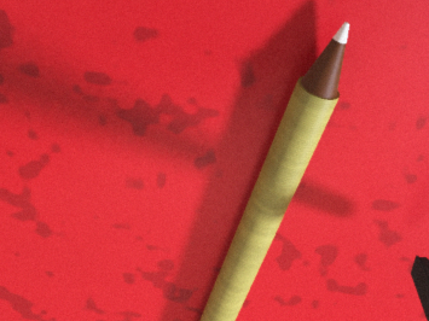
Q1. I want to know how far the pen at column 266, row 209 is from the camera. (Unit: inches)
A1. 4.3 inches.

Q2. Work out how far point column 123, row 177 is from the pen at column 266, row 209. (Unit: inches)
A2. 1.3 inches.

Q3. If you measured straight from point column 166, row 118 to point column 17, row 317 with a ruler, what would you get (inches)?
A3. 3.2 inches.

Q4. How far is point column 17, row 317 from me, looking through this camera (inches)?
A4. 5.9 inches.

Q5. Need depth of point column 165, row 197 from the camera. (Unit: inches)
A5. 4.8 inches.

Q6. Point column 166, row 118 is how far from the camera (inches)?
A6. 4.3 inches.

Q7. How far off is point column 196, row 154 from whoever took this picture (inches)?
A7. 4.5 inches.

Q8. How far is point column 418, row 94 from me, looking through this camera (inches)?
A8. 4.0 inches.

